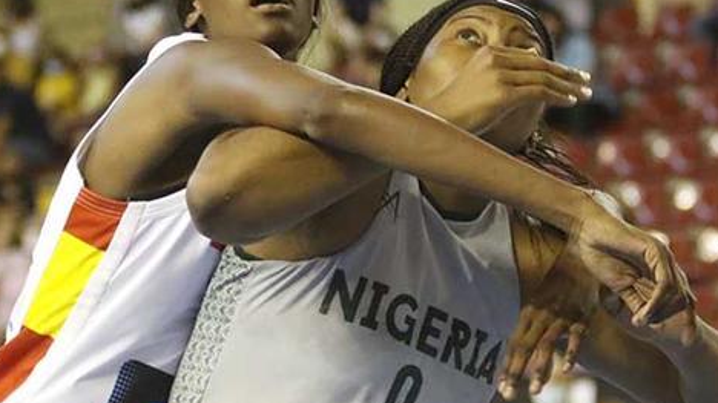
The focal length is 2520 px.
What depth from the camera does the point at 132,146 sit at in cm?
358

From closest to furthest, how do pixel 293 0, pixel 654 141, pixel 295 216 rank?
pixel 295 216
pixel 293 0
pixel 654 141

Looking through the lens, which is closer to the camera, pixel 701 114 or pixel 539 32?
pixel 539 32

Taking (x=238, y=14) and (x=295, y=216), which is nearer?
(x=295, y=216)

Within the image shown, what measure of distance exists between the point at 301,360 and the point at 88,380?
0.89 metres

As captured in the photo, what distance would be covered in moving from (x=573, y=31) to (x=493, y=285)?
1419cm

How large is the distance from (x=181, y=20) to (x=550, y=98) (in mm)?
1028

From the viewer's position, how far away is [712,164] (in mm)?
16993

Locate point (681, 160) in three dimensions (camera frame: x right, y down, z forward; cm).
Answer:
(220, -28, 1711)

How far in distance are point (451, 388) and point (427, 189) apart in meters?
0.28

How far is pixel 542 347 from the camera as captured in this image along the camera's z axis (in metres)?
3.39

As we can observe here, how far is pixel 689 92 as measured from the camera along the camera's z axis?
17920 mm

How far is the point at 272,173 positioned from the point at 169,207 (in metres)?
0.97

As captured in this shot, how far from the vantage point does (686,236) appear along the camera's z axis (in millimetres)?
16062

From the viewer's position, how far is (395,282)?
348 centimetres

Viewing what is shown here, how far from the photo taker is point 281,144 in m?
3.26

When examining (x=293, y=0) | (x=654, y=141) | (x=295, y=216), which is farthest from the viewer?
(x=654, y=141)

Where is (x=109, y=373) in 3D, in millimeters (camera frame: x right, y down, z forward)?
(-418, 288, 4245)

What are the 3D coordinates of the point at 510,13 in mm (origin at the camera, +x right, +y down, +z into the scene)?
(208, -260, 3479)

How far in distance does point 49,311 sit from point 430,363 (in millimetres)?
1012

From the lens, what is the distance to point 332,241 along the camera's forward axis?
3.43 meters

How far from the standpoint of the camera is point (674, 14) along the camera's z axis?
1924 centimetres

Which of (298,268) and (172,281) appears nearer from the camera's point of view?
(298,268)
